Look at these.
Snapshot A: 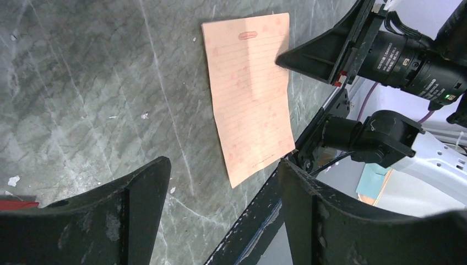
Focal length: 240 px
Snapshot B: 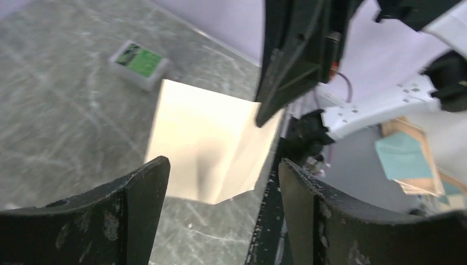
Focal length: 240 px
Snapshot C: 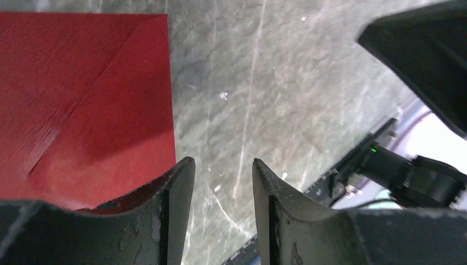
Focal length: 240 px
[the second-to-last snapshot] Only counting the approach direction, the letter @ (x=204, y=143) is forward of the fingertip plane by 0.05 meters.
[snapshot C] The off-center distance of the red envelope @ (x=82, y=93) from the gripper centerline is 0.07 meters to the left.
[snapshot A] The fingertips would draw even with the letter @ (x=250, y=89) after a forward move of 0.17 meters.
